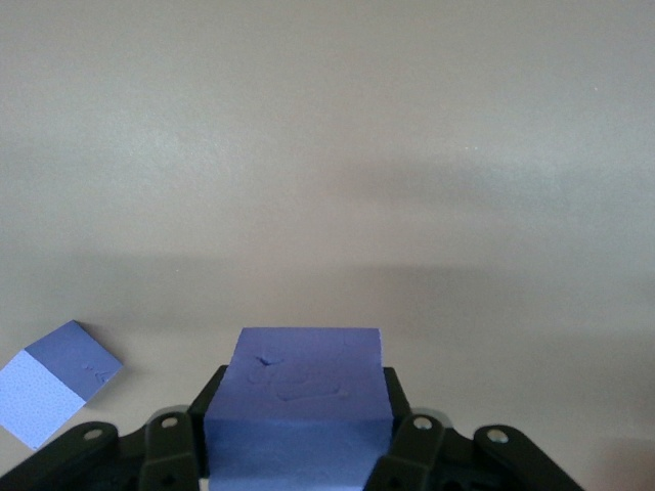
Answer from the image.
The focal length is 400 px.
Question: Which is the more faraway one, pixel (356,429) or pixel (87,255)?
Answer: pixel (87,255)

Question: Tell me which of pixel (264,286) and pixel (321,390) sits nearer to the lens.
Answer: pixel (321,390)

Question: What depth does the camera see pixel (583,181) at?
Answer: 33.4 cm

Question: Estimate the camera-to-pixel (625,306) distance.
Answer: 35.9 cm

